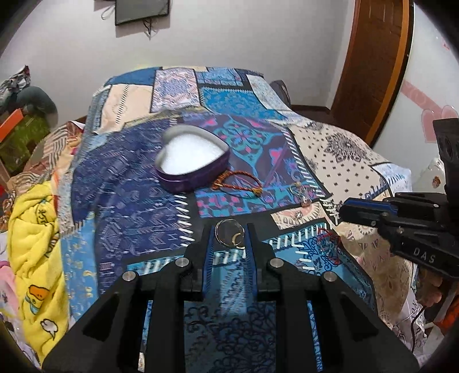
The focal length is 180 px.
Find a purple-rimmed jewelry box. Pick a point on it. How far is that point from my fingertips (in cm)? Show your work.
Where the fingertips would meet: at (229, 230), depth ≈ 13.1 cm
Purple-rimmed jewelry box: at (196, 179), depth ≈ 21.3 cm
Ahead = object depth − fingertip depth = 21.3 − 13.1 = 8.2 cm
Right of the fingertips ≈ -4.0 cm
Down from the fingertips ≈ -4.1 cm
Distance = √(ahead² + right² + down²) = √(8.2² + (-4.0)² + (-4.1)²) = 10.0 cm
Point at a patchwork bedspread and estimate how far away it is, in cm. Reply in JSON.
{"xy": [120, 222], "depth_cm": 17.5}
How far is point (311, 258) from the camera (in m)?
0.171
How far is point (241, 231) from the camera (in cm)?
19.0
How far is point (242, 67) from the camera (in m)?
1.305
